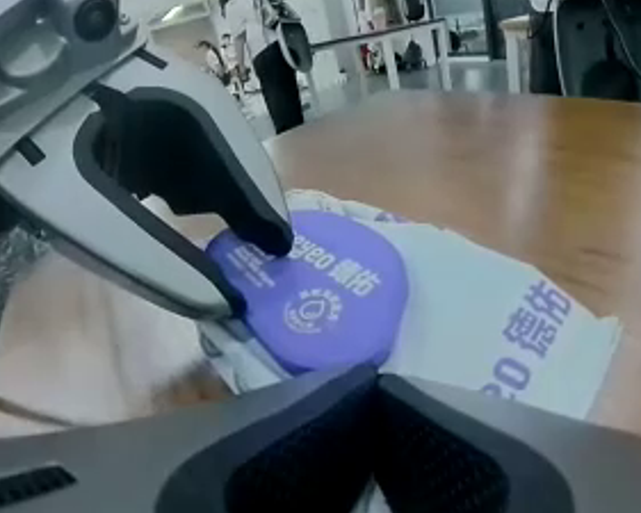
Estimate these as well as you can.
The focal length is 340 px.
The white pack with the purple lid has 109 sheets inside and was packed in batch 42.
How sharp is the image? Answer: The image is somewhat soft and grainy, and the background is blurry.
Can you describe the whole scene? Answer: A grey and black gripper touches the purple lid of a white pack lying on a brown wooden table, and the dark jaws of another gripper are at the bottom edge. The pack and its lid have printed writing on them. Behind the table is a bright room with other tables and what look like people.
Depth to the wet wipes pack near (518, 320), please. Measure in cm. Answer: 11 cm
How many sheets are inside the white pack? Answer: There are 109 sheets inside the white pack.
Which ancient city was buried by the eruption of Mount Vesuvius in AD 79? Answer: Pompeii was buried by that eruption.
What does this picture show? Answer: A gripper is reaching over a white pack with a round purple lid on a wooden table.
